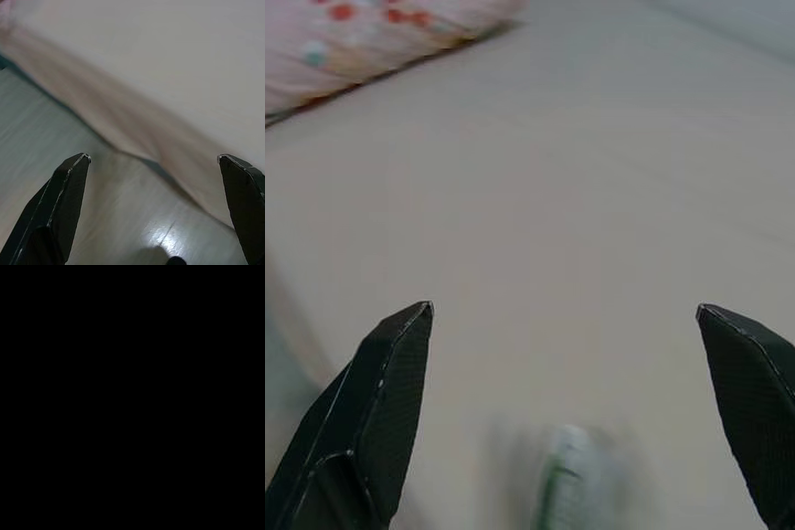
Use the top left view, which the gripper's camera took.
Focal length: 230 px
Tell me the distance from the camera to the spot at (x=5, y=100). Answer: 0.881 metres
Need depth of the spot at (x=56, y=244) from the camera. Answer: 0.071 metres
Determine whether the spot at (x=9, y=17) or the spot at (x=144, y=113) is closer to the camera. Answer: the spot at (x=144, y=113)
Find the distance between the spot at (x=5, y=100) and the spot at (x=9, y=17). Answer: 0.566 metres
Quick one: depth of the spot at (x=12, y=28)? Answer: 0.410 metres
